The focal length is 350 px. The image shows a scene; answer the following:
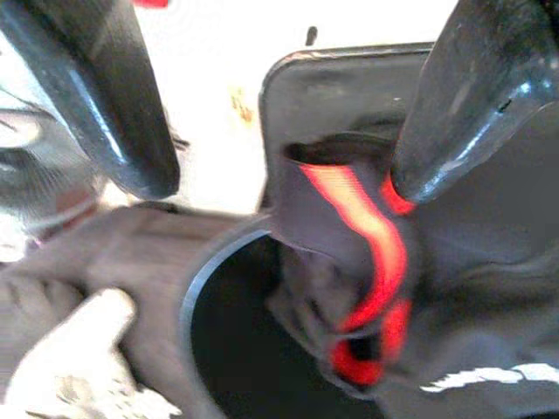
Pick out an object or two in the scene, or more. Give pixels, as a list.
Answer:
- garment [349, 261]

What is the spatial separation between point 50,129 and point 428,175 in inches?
29.84

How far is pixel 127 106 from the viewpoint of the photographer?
6.6 centimetres

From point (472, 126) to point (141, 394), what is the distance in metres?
0.872

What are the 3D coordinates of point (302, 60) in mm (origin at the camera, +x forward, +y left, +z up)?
(400, -31, 178)

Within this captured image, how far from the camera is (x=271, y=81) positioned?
0.416m

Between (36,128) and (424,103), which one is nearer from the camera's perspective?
(424,103)

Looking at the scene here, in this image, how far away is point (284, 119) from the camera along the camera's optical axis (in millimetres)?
433

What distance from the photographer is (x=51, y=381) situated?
0.628 meters

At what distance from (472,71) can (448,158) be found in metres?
0.018

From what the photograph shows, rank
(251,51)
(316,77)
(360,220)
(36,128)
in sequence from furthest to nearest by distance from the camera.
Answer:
(251,51), (36,128), (316,77), (360,220)

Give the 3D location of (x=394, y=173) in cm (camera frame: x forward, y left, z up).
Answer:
(9.5, -3.2, 1.1)

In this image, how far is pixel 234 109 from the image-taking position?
2.799ft

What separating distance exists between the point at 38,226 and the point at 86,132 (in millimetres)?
683

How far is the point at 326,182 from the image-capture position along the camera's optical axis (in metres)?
0.107

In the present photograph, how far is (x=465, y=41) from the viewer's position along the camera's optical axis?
0.063 meters

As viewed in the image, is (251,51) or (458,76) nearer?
(458,76)

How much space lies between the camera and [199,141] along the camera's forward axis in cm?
92.2
